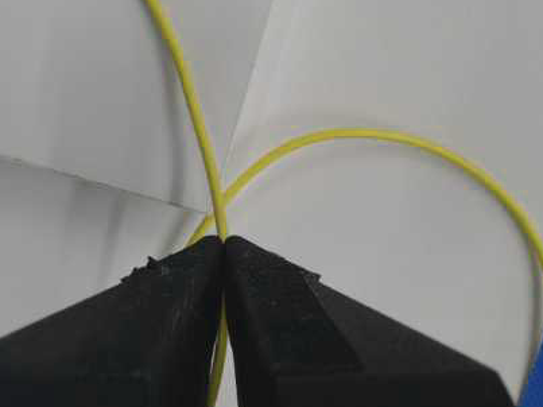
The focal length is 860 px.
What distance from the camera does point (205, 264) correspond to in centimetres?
13.9

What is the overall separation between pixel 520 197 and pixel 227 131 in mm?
77

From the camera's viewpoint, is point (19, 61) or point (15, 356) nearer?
point (15, 356)

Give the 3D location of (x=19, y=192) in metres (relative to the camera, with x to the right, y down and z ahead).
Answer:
(-0.059, -0.003, 0.197)

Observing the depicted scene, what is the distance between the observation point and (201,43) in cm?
18.1

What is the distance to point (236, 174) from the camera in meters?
0.202

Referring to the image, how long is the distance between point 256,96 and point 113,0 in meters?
0.040

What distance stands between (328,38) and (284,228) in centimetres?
4.6

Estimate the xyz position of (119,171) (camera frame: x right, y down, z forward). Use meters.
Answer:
(-0.033, -0.007, 0.182)

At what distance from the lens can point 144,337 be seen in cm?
8.9

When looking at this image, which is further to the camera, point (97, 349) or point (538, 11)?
point (538, 11)

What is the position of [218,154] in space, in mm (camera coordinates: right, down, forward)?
(-11, -11, 185)

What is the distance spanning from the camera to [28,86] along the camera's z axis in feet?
0.585

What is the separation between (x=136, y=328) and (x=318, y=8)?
4.93 inches

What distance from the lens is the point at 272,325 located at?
0.098 metres

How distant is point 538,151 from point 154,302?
0.135 meters

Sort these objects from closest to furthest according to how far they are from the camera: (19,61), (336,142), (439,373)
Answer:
(439,373), (19,61), (336,142)

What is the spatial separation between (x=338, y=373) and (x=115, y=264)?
0.429 feet

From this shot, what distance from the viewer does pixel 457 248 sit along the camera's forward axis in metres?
0.213

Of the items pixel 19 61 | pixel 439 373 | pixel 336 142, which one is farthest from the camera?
pixel 336 142

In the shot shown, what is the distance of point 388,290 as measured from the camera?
8.36 inches

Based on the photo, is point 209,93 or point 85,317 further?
point 209,93

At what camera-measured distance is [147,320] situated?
97 millimetres
